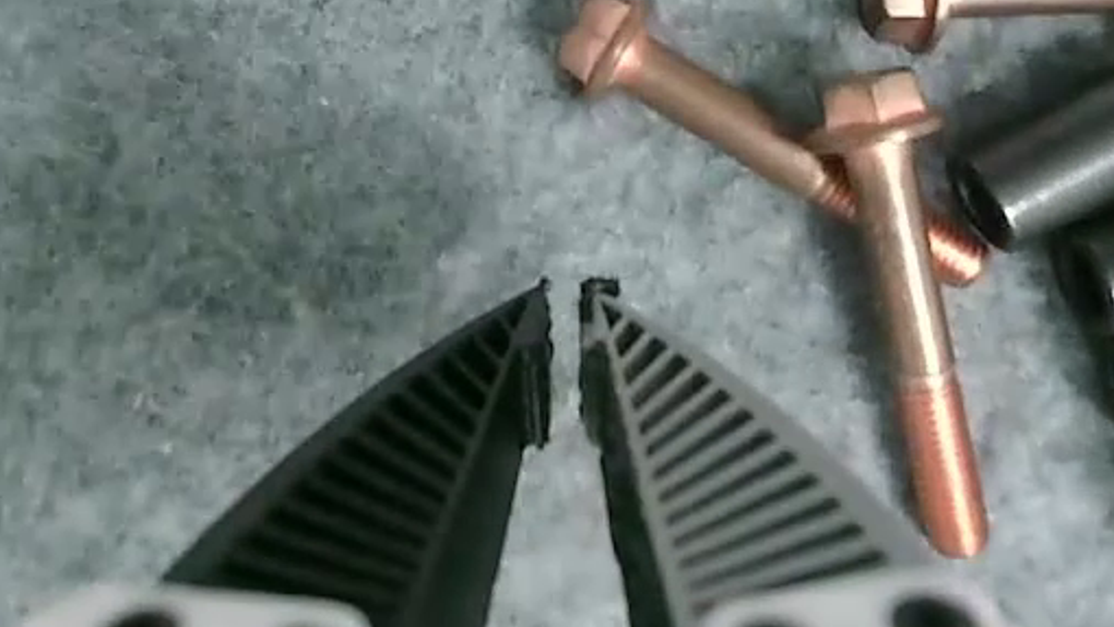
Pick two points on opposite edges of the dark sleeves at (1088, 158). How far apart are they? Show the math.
True span ~ 1.5 cm
Edge pixels: (1061, 107), (1111, 199)
Span in the image = sqrt((1111 - 1061)**2 + (199 - 107)**2) = 105 px
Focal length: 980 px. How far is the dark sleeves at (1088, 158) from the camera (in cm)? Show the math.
Distance from the camera = focal length * true span / span in the image = 980 * 1.5 / 105 = 14.0 cm
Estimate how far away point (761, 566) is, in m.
0.083
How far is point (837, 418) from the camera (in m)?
0.150
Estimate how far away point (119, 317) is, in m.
0.159
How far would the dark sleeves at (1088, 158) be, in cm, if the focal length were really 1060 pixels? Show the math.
Distance from the camera = focal length * true span / span in the image = 1060 * 1.5 / 105 = 15.1 cm
